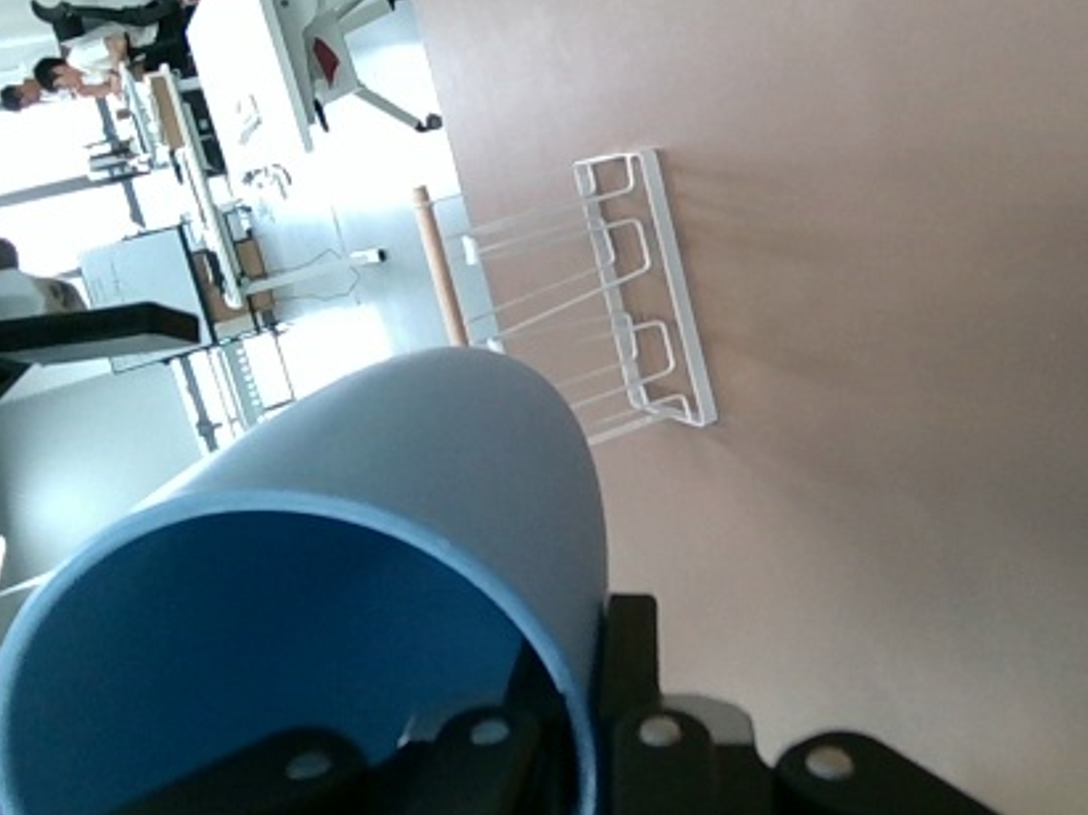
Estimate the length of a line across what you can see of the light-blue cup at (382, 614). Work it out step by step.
Actual size ≈ 7.9 cm
Edge pixels: (55, 576), (597, 639)
Size in pixels = √((597 - 55)² + (639 - 576)²) = 546 px
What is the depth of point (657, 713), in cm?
12.2
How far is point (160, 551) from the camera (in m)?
0.169
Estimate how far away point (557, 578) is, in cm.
14.1
